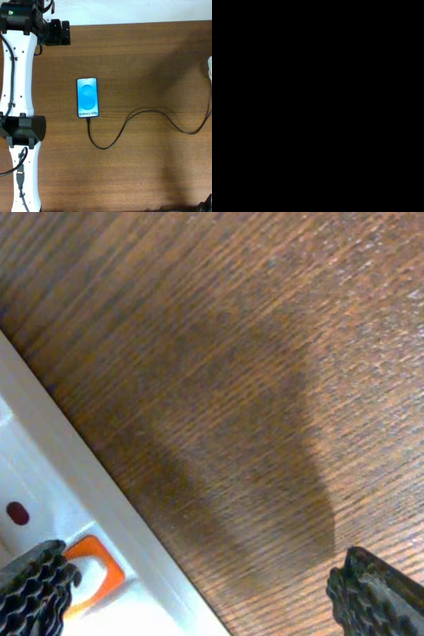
In gripper terms, how much left/right and up/down until the tool tip points at the socket located at (27, 464) in inches? No need to be exact.
Answer: 2 inches left; 1 inch up
